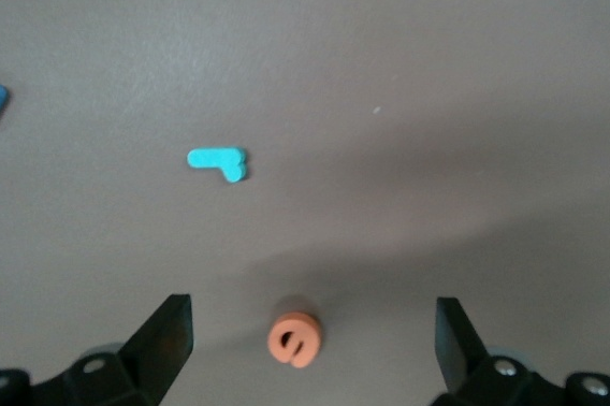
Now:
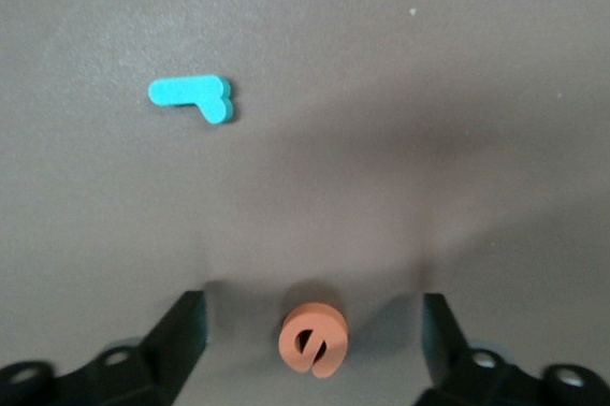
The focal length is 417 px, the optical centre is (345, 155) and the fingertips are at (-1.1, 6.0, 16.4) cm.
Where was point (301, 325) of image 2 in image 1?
[286, 328]
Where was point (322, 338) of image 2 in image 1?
[300, 339]
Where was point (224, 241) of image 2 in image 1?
[232, 262]
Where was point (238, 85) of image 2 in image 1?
[251, 153]
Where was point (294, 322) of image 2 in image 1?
[280, 325]
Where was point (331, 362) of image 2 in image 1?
[306, 356]
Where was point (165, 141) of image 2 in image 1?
[196, 193]
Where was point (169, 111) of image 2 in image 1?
[200, 172]
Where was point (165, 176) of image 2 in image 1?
[194, 217]
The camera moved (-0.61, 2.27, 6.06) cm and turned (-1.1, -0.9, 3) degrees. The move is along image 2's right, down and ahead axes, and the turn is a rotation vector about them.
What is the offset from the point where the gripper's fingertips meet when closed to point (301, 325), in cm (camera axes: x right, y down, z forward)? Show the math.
Match in image 1: (286, 328)
Lens distortion: small
Without the rotation = (286, 328) rotated by (1.1, 0.9, -3) degrees = (302, 321)
Shift in y = 321 - 325 = -4 px, too small to triangulate
Depth by eye ≈ 15.2 cm
Right of the camera = (x - centre x) * depth / focal length = (301 - 345) * 15.2 / 417 = -1.6 cm
Down from the camera = (y - centre y) * depth / focal length = (325 - 155) * 15.2 / 417 = 6.2 cm
Offset = (right, down, depth) - fingertips = (-1.6, 6.2, 15.2) - (-1.1, 6.0, 16.4) = (-0.5, 0.2, -1.2) cm
Would closing now pinch that exact spot? yes
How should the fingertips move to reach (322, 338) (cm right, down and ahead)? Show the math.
Match in image 1: (300, 339)
Lens distortion: small
Without the rotation = (300, 339) rotated by (1.1, 0.9, -3) degrees = (316, 331)
Shift in y = 331 - 338 = -7 px, too small to triangulate
Depth by eye ≈ 15.2 cm
Right of the camera = (x - centre x) * depth / focal length = (322 - 345) * 15.2 / 417 = -0.8 cm
Down from the camera = (y - centre y) * depth / focal length = (338 - 155) * 15.2 / 417 = 6.7 cm
Offset = (right, down, depth) - fingertips = (-0.8, 6.7, 15.2) - (-1.1, 6.0, 16.4) = (0.3, 0.7, -1.2) cm
Would closing now pinch that exact spot? yes
